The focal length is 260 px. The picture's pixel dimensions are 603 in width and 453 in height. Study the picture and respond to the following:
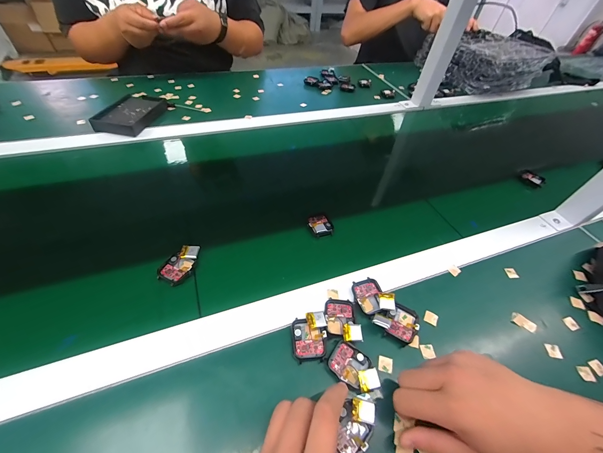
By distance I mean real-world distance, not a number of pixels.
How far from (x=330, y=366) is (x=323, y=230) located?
0.633 feet

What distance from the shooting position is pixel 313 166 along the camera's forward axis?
3.457ft

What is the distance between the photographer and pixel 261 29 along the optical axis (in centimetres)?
88.5

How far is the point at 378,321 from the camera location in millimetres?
300

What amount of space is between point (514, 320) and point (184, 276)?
43.3cm

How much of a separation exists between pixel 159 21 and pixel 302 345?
0.781 metres

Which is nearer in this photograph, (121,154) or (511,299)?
(511,299)

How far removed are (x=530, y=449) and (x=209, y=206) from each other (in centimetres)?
101.7

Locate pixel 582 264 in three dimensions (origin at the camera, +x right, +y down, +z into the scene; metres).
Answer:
(0.448, 0.060, 0.418)

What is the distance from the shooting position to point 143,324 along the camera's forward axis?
0.303 metres

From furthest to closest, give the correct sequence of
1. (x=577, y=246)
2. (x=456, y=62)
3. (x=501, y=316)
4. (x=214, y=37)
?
(x=456, y=62) > (x=214, y=37) > (x=577, y=246) > (x=501, y=316)

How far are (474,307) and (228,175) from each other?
2.997ft

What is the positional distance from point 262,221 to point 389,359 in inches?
34.53

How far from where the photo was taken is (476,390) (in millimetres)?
217

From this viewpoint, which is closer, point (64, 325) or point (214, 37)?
point (64, 325)

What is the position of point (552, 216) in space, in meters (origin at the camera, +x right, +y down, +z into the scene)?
(0.451, -0.018, 0.471)

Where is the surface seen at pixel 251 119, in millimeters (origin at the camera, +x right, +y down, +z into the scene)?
(-118, -251, 616)

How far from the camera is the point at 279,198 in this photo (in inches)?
43.53

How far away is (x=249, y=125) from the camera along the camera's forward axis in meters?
0.614

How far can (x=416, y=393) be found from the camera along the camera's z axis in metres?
0.237

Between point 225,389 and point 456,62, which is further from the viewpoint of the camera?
point 456,62

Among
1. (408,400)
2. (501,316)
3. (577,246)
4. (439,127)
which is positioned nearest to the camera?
(408,400)

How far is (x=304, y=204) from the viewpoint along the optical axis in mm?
1115
